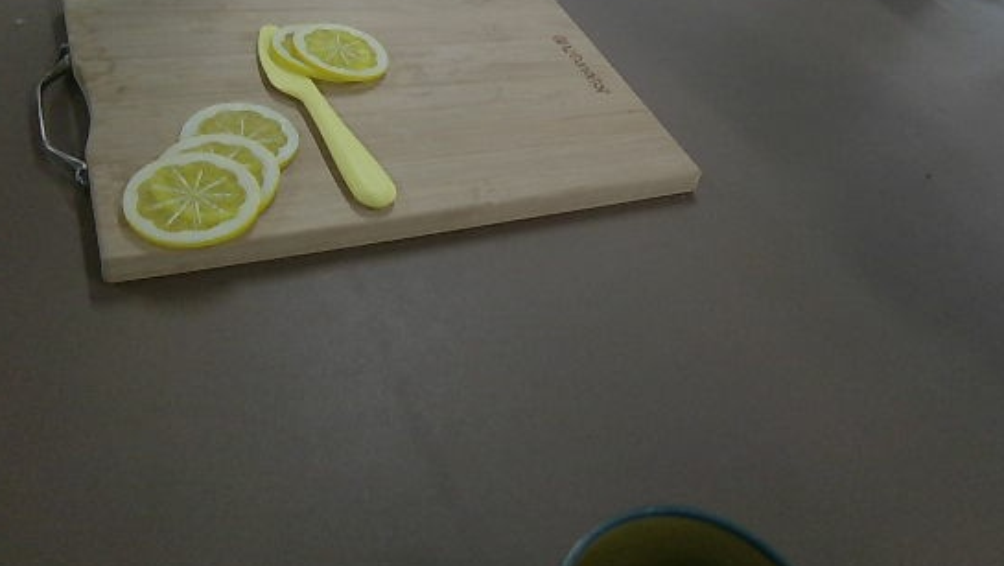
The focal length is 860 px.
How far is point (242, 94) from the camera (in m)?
0.472
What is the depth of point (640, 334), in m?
0.427
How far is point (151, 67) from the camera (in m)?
0.472
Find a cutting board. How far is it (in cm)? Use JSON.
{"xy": [500, 118], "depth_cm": 51.1}
